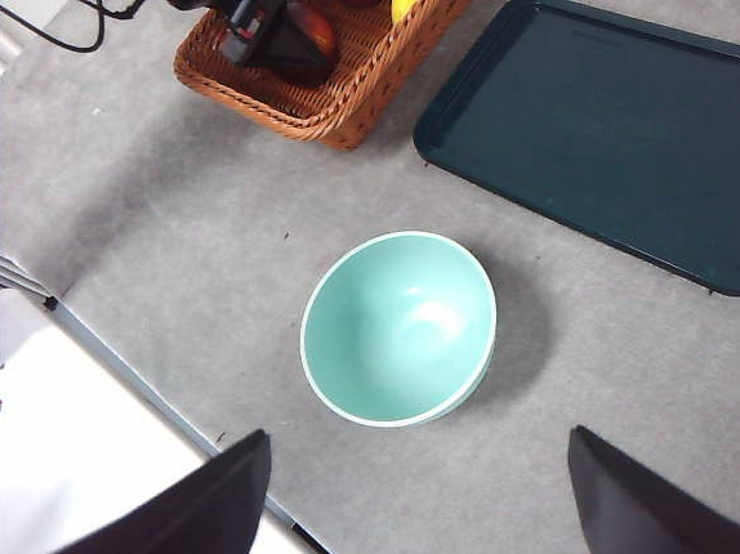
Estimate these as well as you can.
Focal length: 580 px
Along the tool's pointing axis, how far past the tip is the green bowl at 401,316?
26.3 cm
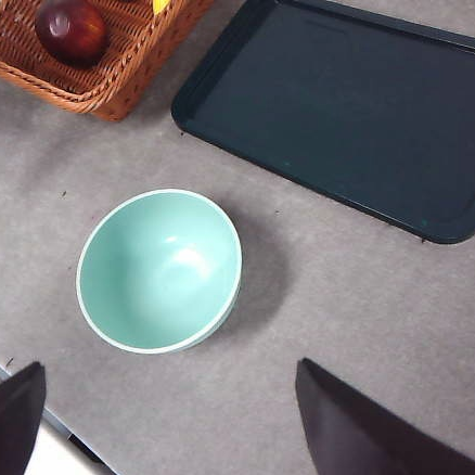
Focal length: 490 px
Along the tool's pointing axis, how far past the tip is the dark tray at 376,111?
29.2 cm
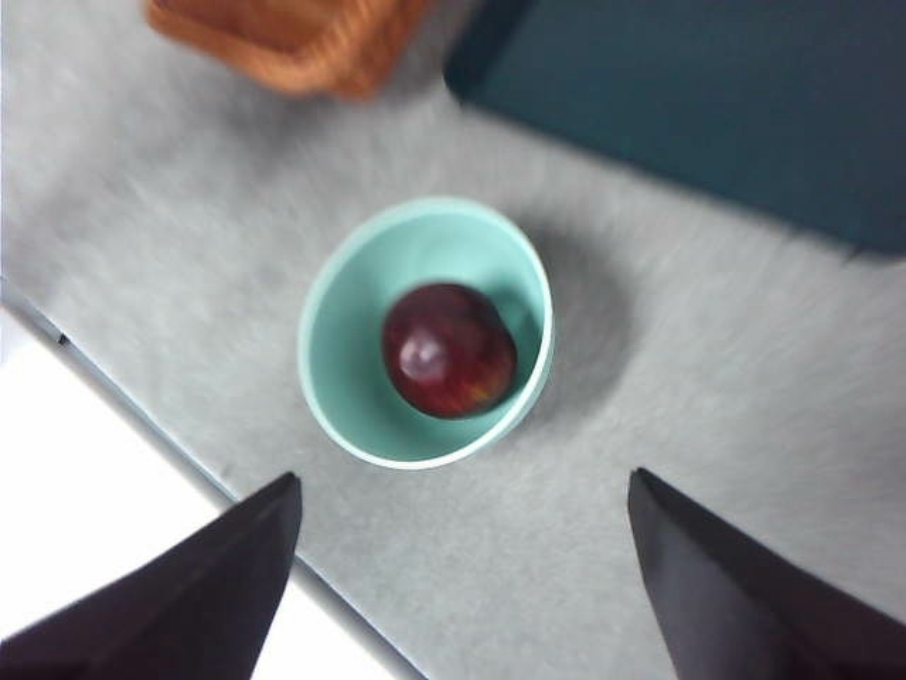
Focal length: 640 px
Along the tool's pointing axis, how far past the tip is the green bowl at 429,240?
21.3 cm
